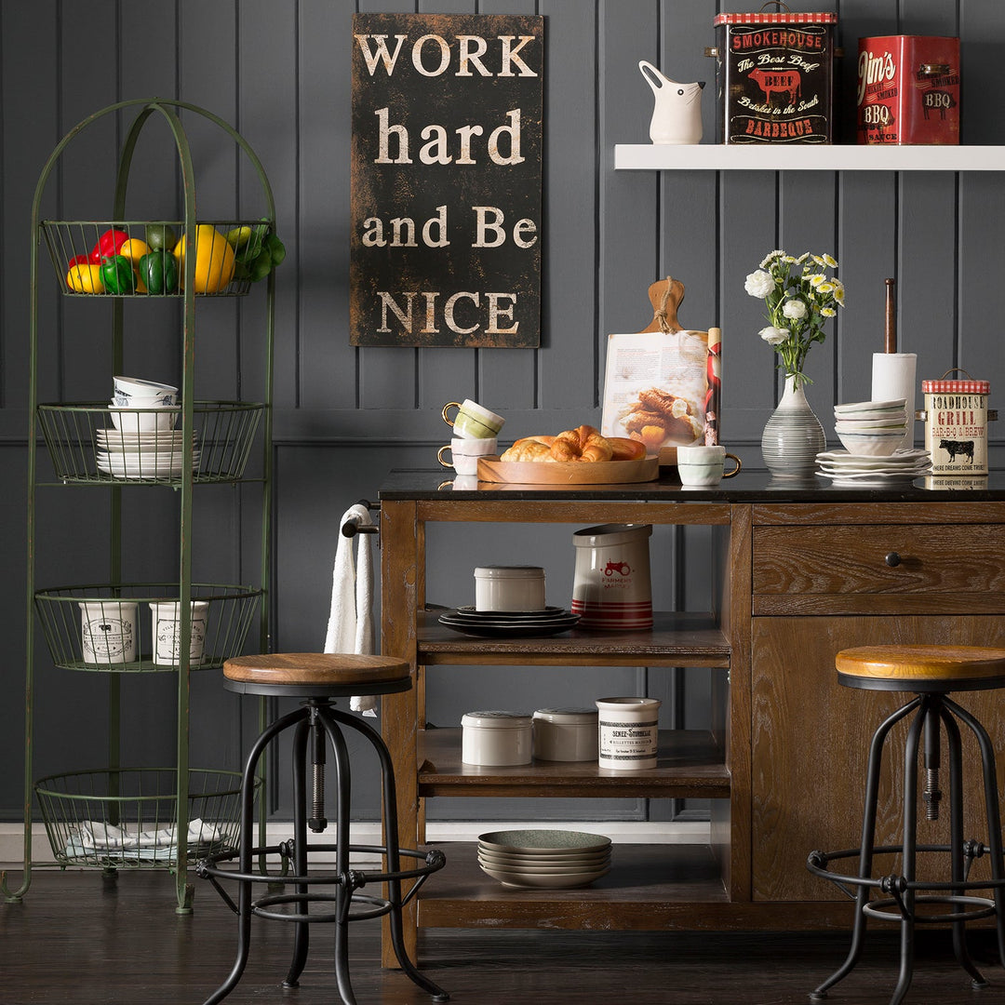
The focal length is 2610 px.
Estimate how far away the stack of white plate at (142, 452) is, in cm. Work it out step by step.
Edge pixels: (96, 454), (199, 454)
True size ~ 22.9 cm
Size in pixels = 199 - 96 = 103 px
Distance from the camera = focal length * true size / size in pixels = 2610 * 22.9 / 103 = 580.3 cm
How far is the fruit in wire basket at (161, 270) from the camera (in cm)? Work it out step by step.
Edge pixels: (158, 250), (158, 295)
True size ~ 10.0 cm
Size in pixels = 295 - 250 = 45 px
Distance from the camera = focal length * true size / size in pixels = 2610 * 10.0 / 45 = 580.0 cm
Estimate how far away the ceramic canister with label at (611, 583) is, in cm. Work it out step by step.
Edge pixels: (611, 523), (611, 630)
True size ~ 21.6 cm
Size in pixels = 630 - 523 = 107 px
Distance from the camera = focal length * true size / size in pixels = 2610 * 21.6 / 107 = 526.9 cm
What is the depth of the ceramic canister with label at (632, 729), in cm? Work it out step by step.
Edge pixels: (628, 696), (628, 770)
True size ~ 14.2 cm
Size in pixels = 770 - 696 = 74 px
Distance from the camera = focal length * true size / size in pixels = 2610 * 14.2 / 74 = 500.8 cm
